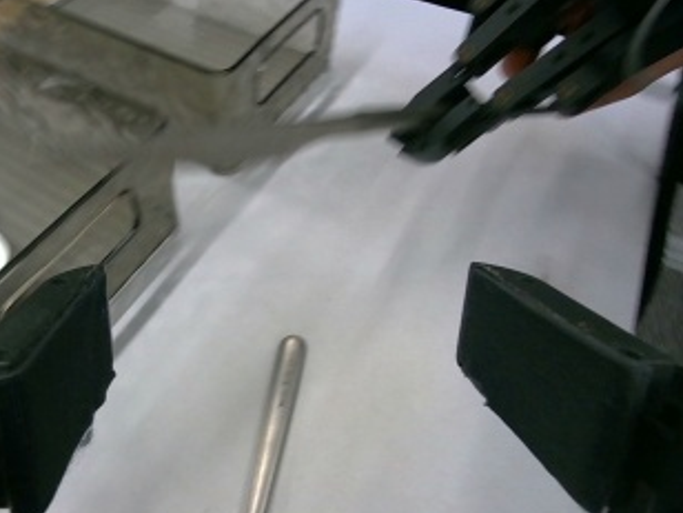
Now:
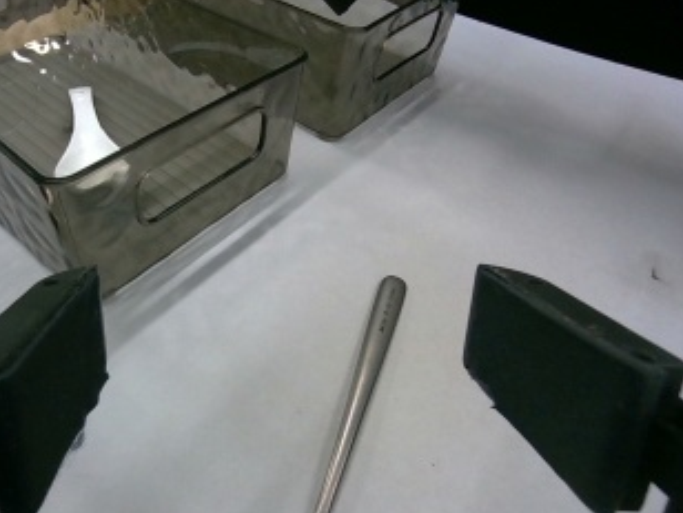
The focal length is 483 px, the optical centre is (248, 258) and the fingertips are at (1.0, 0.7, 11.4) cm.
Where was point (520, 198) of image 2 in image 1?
[418, 214]
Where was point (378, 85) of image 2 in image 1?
[263, 108]
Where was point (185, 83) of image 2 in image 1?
[58, 133]
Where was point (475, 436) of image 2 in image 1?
[375, 504]
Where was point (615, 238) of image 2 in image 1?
[510, 246]
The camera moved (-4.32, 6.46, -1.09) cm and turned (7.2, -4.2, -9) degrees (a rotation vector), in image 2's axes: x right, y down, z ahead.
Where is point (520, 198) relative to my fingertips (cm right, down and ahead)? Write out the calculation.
Same point in image 1: (418, 214)
Lens distortion: small
With the camera's turn undone = (418, 214) rotated by (-7.2, 4.2, 9) degrees = (459, 305)
Disparity in y = 305 − 198 = 107 px
Pixels from centre = 305 − 258 = 47 px
Depth = (focal length × move down − pixels from centre × move ahead) / disparity = (483 × 6.46 − 47 × (-1.09)) / 107 = (3120.18 − (-51.23)) / 107 = 3171.41 / 107 = 29.6 cm
Right of the camera = (x − centre x) × depth / focal length = (520 − 248) × 29.6 / 483 = 16.7 cm
Down from the camera = (y − centre y) × depth / focal length = (198 − 258) × 29.6 / 483 = -3.7 cm
Offset = (right, down, depth) − fingertips = (16.7, -3.7, 29.6) − (1.0, 0.7, 11.4) = (15.7, -4.4, 18.2) cm
Between the fingers? no
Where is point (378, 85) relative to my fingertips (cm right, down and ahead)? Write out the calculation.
Same point in image 1: (263, 108)
Lens distortion: small
With the camera's turn undone = (263, 108) rotated by (-7.2, 4.2, 9) degrees = (316, 178)
Disparity in y = 178 − 85 = 93 px
Pixels from centre = 178 − 258 = -80 px
Depth = (focal length × move down − pixels from centre × move ahead) / disparity = (483 × 6.46 − (-80) × (-1.09)) / 93 = (3120.18 − 87.2) / 93 = 3032.98 / 93 = 32.6 cm
Right of the camera = (x − centre x) × depth / focal length = (378 − 248) × 32.6 / 483 = 8.8 cm
Down from the camera = (y − centre y) × depth / focal length = (85 − 258) × 32.6 / 483 = -11.7 cm
Offset = (right, down, depth) − fingertips = (8.8, -11.7, 32.6) − (1.0, 0.7, 11.4) = (7.8, -12.4, 21.2) cm
Between the fingers? no
